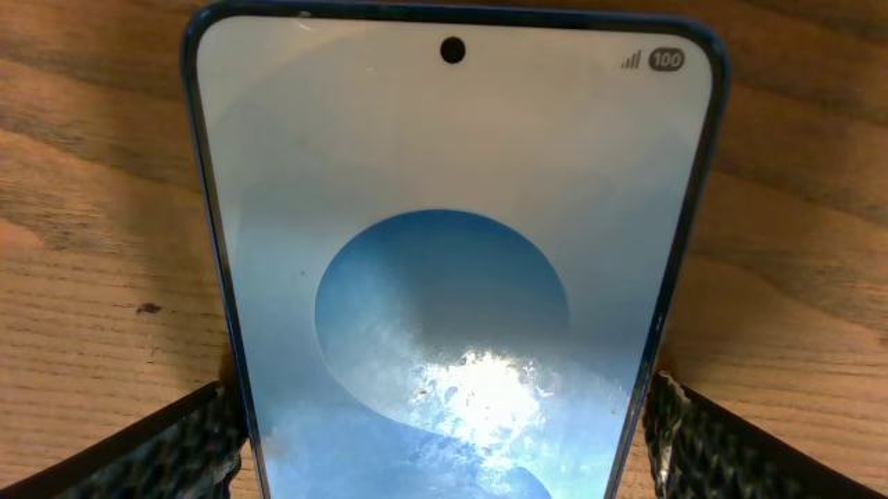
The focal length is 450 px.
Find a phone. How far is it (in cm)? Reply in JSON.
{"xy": [454, 151], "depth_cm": 6.6}
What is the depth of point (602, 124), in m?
0.06
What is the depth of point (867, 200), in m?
0.08
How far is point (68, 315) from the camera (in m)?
0.09
